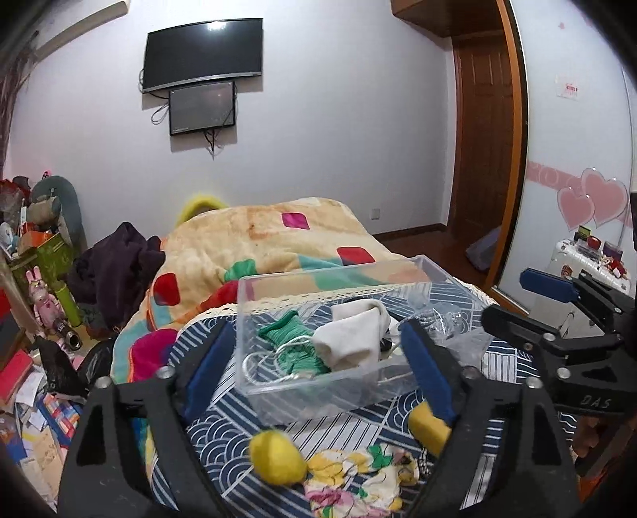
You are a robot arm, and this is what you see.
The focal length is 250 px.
Q: Please estimate how far the blue patterned cloth at (339,434) lies from the spot at pixel (210,219).
A: 74.5 centimetres
Q: Looking at this photo, what's the depth of the door at (482,139)?
A: 155.5 centimetres
Q: Depth reading at the blue patterned cloth at (339,434)?
A: 17.7 centimetres
